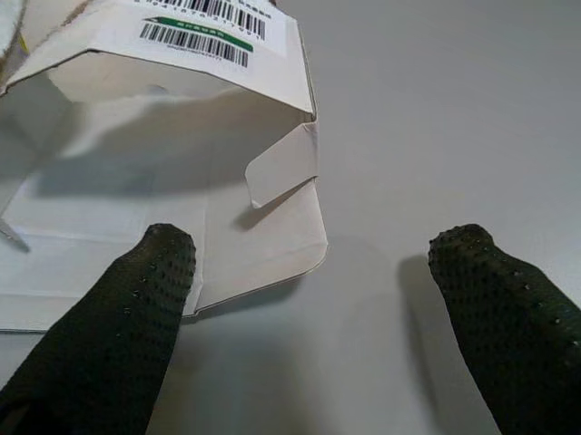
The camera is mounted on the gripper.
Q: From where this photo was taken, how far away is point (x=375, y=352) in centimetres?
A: 9.8
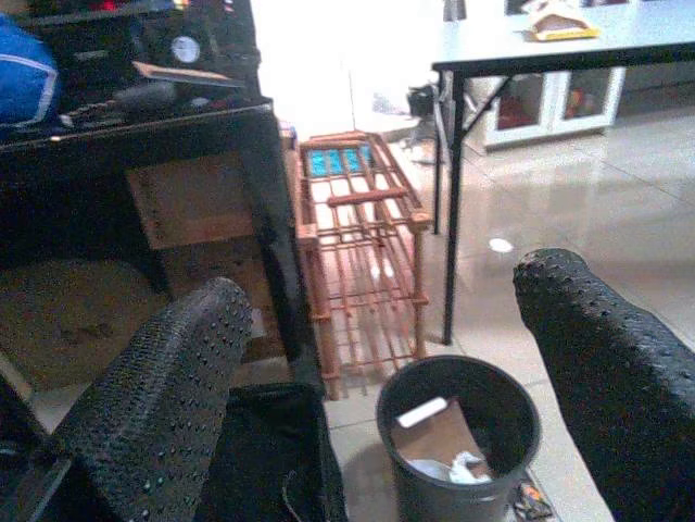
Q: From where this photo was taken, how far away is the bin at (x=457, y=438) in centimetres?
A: 73.7
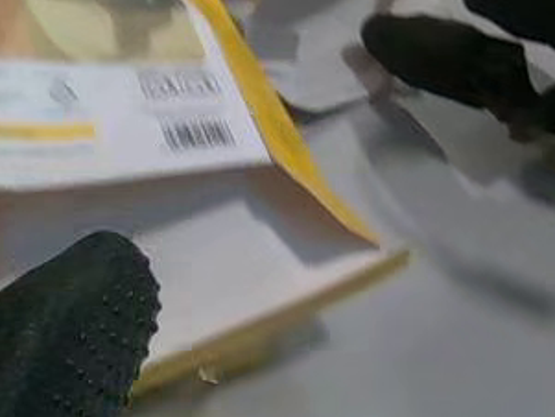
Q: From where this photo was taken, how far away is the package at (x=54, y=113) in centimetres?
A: 15.8
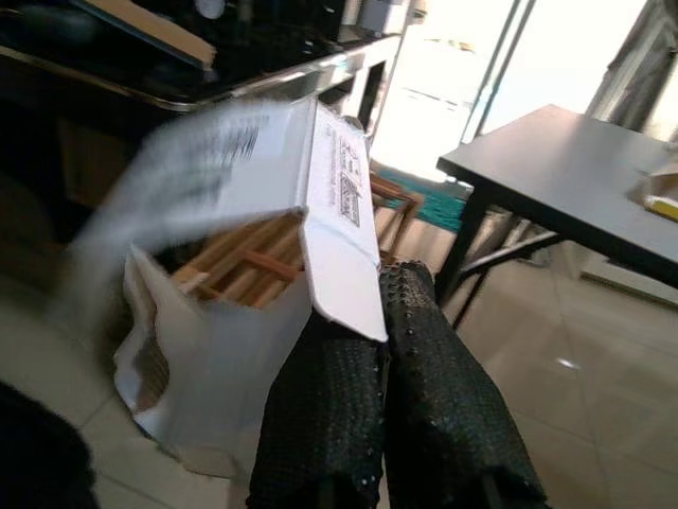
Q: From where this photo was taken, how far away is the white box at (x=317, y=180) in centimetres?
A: 8.8
